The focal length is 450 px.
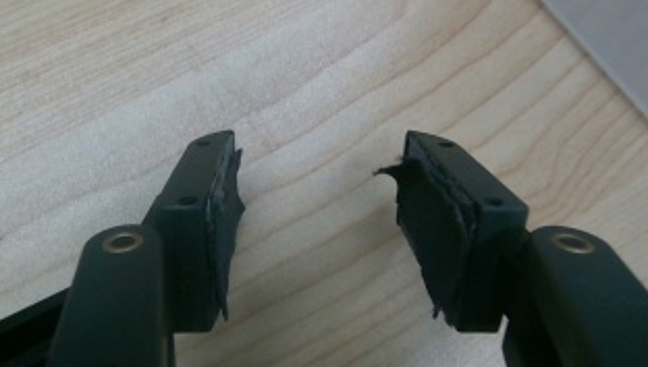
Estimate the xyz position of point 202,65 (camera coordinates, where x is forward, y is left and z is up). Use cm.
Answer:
(11.8, 3.3, 3.2)

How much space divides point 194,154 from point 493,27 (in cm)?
9.8

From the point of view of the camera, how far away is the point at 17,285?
9.5cm

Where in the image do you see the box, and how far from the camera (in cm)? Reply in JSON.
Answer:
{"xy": [636, 13], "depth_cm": 14.7}

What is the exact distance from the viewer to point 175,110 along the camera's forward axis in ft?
0.370

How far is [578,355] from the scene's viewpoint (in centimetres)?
5.7

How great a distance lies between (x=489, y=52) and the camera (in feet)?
0.438

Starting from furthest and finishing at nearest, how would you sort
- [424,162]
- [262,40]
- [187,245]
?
[262,40] > [424,162] > [187,245]

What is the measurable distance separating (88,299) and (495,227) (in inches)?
2.42

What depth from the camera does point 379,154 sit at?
0.118m

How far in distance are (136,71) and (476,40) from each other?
0.096 metres

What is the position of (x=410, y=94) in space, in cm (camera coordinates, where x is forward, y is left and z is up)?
(12.5, -2.3, 2.4)

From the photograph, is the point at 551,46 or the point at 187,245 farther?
the point at 551,46

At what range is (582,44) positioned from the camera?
0.140m

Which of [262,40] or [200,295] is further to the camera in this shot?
[262,40]

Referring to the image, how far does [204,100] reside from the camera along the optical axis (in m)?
0.115

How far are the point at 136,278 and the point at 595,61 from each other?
0.140 meters

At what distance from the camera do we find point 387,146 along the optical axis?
11.9cm
